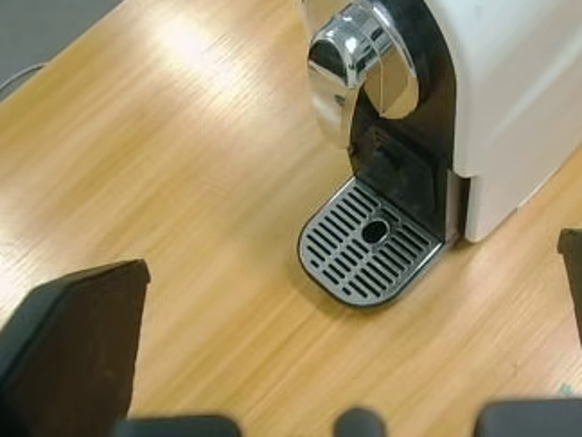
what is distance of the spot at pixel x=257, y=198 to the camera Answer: 427 millimeters.
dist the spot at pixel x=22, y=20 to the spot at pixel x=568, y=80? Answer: 1992 millimeters.
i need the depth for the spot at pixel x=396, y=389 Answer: 330 millimeters.
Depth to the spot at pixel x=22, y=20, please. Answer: 1920 millimeters.
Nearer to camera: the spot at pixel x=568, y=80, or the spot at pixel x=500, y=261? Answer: The spot at pixel x=568, y=80.
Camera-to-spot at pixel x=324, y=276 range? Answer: 353 millimeters.
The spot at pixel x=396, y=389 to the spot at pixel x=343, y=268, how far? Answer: 87 millimeters.
